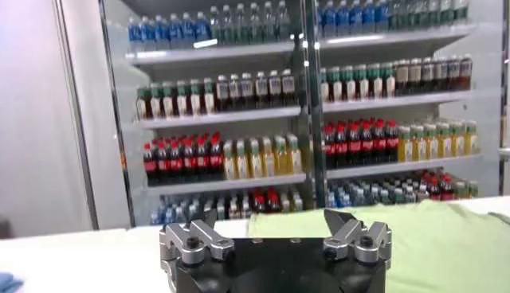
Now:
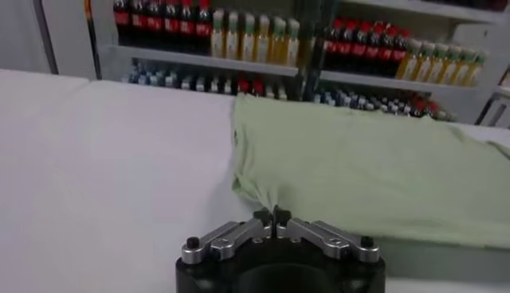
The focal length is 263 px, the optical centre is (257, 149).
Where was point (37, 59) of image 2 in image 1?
[79, 210]
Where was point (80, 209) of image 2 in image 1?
out of view
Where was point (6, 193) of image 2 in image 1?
out of view
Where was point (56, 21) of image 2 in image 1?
[98, 176]
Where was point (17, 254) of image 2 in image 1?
out of view
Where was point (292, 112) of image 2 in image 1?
[300, 223]
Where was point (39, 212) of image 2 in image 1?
out of view
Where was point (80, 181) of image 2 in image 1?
out of view
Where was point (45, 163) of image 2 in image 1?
out of view
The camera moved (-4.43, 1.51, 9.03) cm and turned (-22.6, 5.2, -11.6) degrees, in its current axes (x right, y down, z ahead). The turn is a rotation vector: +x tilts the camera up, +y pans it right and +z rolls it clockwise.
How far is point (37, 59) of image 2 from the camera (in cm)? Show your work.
Match in image 1: (79, 210)
Lens distortion: small
Without the rotation = (79, 210) rotated by (22.6, -5.2, 11.6) degrees = (40, 63)
Disparity in y = 63 - 59 = 4 px, too small to triangulate
Depth by eye ≈ 177.5 cm
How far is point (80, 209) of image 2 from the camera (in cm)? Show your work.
Match in image 1: out of view, so can't triangulate
Depth by eye ≈ 30.1 cm
